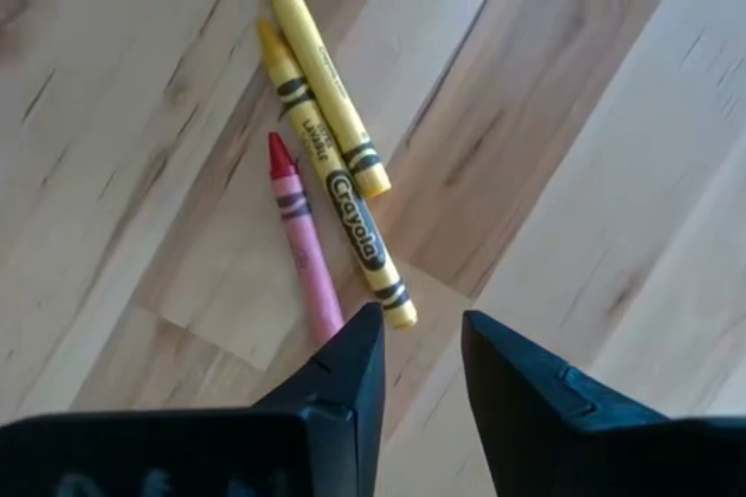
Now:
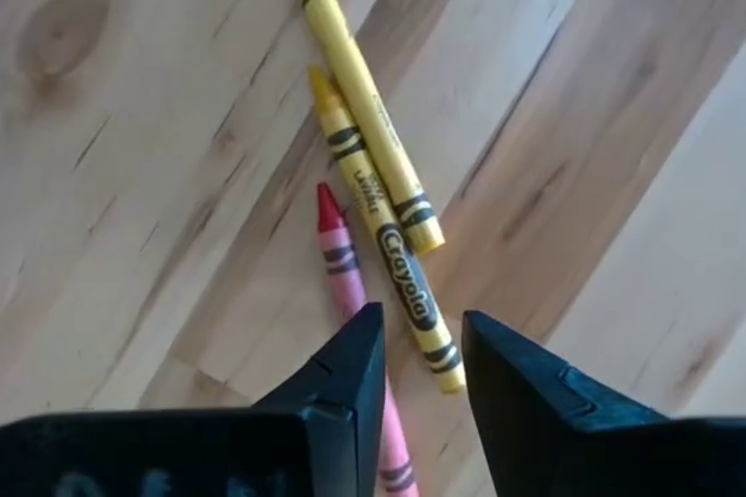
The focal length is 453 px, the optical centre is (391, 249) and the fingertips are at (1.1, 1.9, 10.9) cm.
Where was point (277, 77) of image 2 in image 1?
[226, 28]
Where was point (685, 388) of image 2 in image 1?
[614, 315]
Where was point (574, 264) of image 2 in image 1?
[512, 206]
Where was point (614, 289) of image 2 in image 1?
[549, 228]
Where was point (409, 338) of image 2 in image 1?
[361, 277]
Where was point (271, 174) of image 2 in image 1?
[224, 124]
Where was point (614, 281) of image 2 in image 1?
[549, 220]
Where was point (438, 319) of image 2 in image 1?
[386, 260]
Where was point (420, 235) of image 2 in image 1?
[367, 180]
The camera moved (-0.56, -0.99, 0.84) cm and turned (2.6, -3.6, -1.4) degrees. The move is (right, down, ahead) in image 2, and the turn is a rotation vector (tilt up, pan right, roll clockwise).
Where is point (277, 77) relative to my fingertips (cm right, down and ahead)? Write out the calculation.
Match in image 1: (226, 28)
Lens distortion: small
With the camera's turn undone = (226, 28) rotated by (-2.6, 3.6, 1.4) degrees = (266, 54)
Disparity in y = 54 − 77 = -23 px
Pixels from centre = 54 − 249 = -195 px
Depth = (focal length × move down − pixels from centre × move ahead) ÷ disparity = (453 × (-0.99) − (-195) × 0.84) ÷ (-23) = (-448.47 − (-163.8)) ÷ (-23) = -284.67 ÷ (-23) = 12.4 cm
Right of the camera = (x − centre x) × depth ÷ focal length = (277 − 391) × 12.4 ÷ 453 = -3.1 cm
Down from the camera = (y − centre y) × depth ÷ focal length = (77 − 249) × 12.4 ÷ 453 = -4.7 cm
From the fingertips = (right, down, depth) − fingertips = (-3.1, -4.7, 12.4) − (1.1, 1.9, 10.9) = (-4.2, -6.6, 1.5) cm
Would closing now pinch that exact spot? no
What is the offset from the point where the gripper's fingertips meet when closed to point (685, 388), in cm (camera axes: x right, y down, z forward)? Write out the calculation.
Match in image 1: (614, 315)
Lens distortion: small
With the camera's turn undone = (614, 315) rotated by (-2.6, 3.6, 1.4) degrees = (651, 345)
Disparity in y = 345 − 388 = -43 px
Pixels from centre = 345 − 249 = 96 px
Depth = (focal length × move down − pixels from centre × move ahead) ÷ disparity = (453 × (-0.99) − 96 × 0.84) ÷ (-43) = (-448.47 − 80.64) ÷ (-43) = -529.11 ÷ (-43) = 12.3 cm
Right of the camera = (x − centre x) × depth ÷ focal length = (685 − 391) × 12.3 ÷ 453 = 8.0 cm
Down from the camera = (y − centre y) × depth ÷ focal length = (388 − 249) × 12.3 ÷ 453 = 3.8 cm
From the fingertips = (right, down, depth) − fingertips = (8.0, 3.8, 12.3) − (1.1, 1.9, 10.9) = (6.9, 1.9, 1.4) cm
Would closing now pinch that exact spot? no
